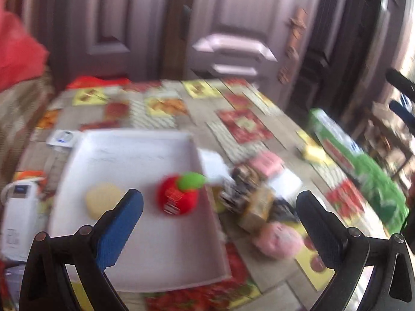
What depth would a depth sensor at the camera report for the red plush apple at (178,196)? 10.4 inches
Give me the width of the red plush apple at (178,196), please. 2.5 inches
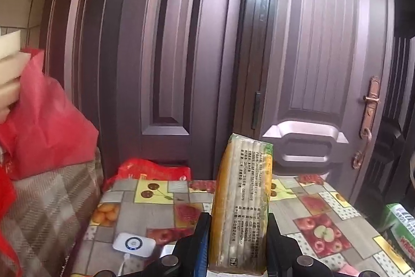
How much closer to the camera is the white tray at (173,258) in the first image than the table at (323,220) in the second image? 15.9 inches
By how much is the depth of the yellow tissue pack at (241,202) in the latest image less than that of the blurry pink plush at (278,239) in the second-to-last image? 5.3 inches
